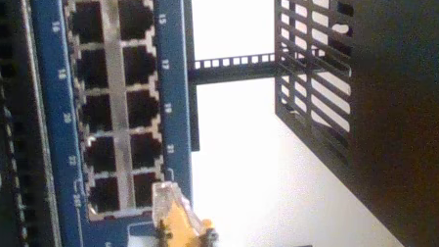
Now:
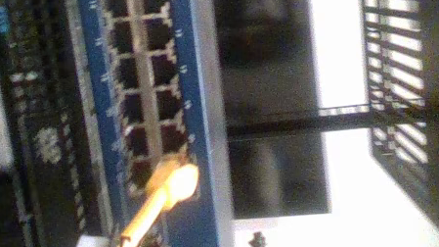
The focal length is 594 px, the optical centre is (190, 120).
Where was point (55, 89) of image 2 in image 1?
out of view
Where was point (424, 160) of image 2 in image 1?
[343, 127]
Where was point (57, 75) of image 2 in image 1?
[1, 74]
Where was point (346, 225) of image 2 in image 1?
[211, 161]
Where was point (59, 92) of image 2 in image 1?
[3, 97]
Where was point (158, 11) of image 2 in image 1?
out of view
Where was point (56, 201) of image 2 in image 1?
out of view
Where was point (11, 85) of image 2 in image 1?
out of view
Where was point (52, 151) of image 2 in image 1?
out of view
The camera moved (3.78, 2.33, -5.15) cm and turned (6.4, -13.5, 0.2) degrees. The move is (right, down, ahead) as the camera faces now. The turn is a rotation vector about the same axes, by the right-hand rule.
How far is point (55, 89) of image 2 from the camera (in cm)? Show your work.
Match in image 1: out of view, so can't triangulate
Depth by eye ≈ 22.4 cm
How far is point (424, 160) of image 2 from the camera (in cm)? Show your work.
Match in image 1: (343, 127)
Lens distortion: small
Corrected for the turn = (343, 127) rotated by (-6.4, 13.5, -0.2) degrees = (507, 197)
Shift in x = 507 - 424 = 83 px
Pixels from centre = 507 - 190 = 317 px
Depth = (focal length · move right - pixels from centre · move ahead) / shift = (594 · 3.78 - 317 · (-5.15)) / 83 = (2245.32 - (-1632.55)) / 83 = 3877.87 / 83 = 46.7 cm
